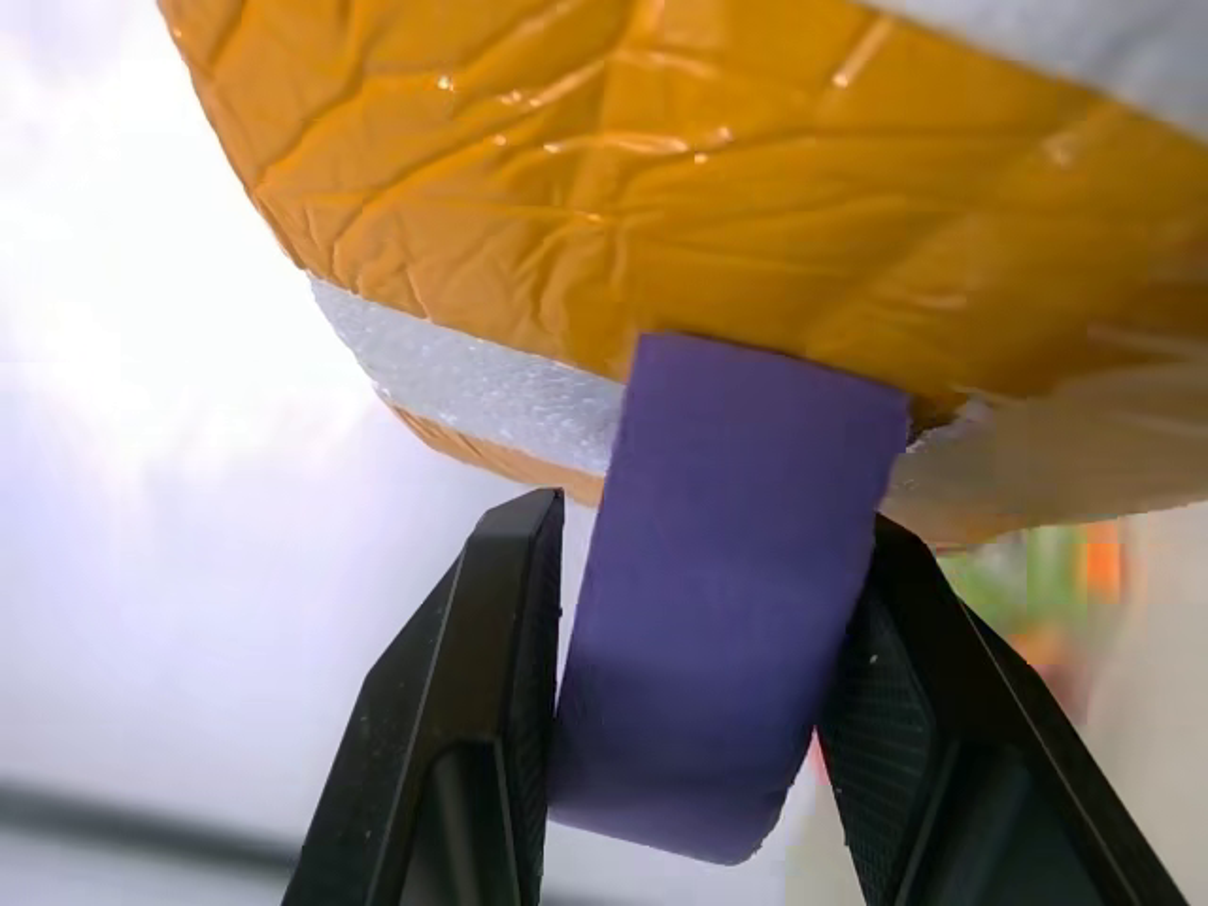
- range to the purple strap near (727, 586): 7.2 cm.
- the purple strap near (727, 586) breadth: 2.6 cm.
